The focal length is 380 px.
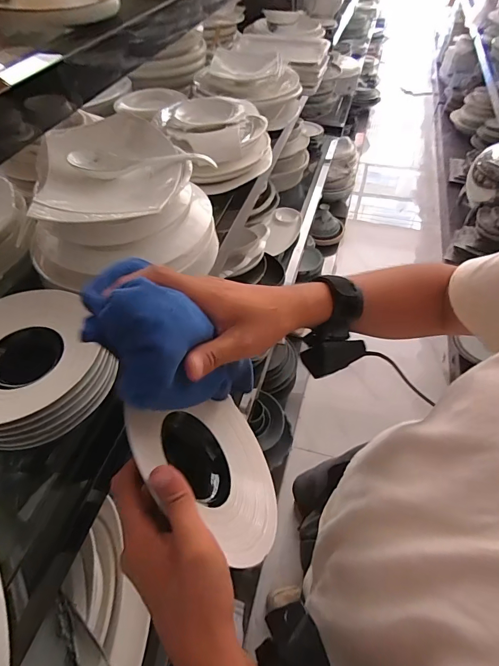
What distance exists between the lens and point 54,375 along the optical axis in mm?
459

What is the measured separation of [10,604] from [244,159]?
0.80m

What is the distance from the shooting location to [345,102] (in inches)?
76.50

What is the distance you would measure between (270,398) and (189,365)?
94.2cm

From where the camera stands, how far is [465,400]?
0.889 ft

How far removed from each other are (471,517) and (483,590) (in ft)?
0.12

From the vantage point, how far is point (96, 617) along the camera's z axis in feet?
1.83

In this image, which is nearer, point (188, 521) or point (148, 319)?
point (148, 319)

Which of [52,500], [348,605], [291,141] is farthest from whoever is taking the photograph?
[291,141]

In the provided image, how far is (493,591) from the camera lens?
0.19 meters

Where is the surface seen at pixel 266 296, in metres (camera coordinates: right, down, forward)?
(0.014, -0.031, 0.311)

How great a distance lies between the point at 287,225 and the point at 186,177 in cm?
77.1

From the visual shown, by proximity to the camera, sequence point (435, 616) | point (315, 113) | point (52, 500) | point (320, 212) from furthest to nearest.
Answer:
point (320, 212) → point (315, 113) → point (52, 500) → point (435, 616)

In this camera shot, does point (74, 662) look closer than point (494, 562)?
No

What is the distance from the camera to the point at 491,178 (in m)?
1.95

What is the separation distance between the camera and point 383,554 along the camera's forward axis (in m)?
0.29

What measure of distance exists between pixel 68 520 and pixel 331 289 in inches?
20.44

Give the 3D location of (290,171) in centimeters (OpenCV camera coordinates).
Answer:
(15.6, -60.8, 139.7)

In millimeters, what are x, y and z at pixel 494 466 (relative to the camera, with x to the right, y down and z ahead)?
(143, 77, 217)

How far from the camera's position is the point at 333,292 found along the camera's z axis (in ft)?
1.10

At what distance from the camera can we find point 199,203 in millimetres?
760

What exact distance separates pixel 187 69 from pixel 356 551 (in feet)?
4.34

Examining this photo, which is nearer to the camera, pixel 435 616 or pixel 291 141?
pixel 435 616
